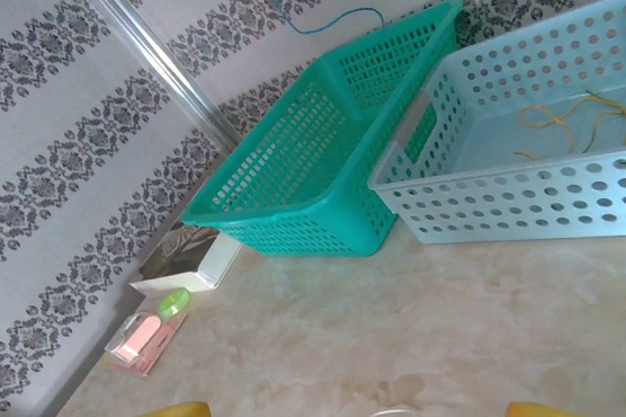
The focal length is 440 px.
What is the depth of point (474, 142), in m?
0.479
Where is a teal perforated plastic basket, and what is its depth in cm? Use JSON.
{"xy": [289, 193], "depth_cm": 61.2}
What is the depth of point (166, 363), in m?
0.526
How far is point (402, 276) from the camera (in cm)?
40.6
